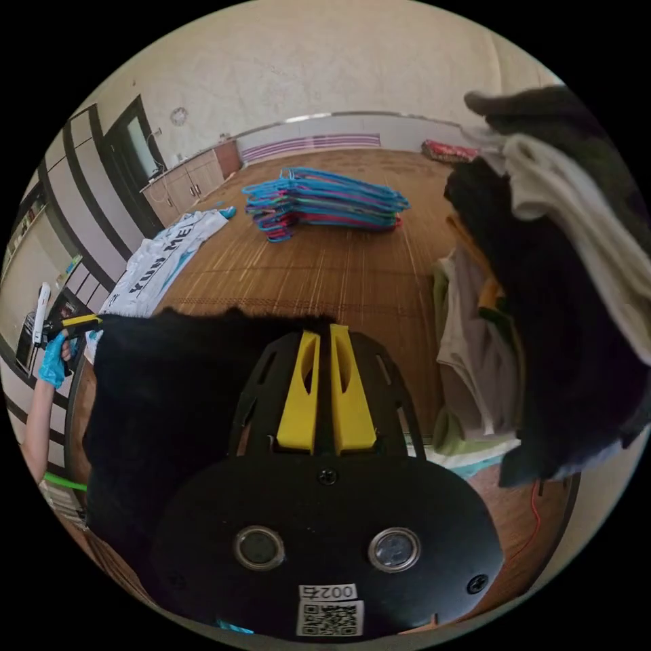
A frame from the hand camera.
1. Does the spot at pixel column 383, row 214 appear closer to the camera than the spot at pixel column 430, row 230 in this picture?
Yes.
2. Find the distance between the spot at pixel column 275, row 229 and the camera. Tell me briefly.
Around 40.1cm.
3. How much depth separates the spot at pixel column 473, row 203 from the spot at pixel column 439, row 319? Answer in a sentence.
The spot at pixel column 439, row 319 is 12.9cm farther back.
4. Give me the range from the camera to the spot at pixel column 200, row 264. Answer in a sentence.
That's 43.6cm.
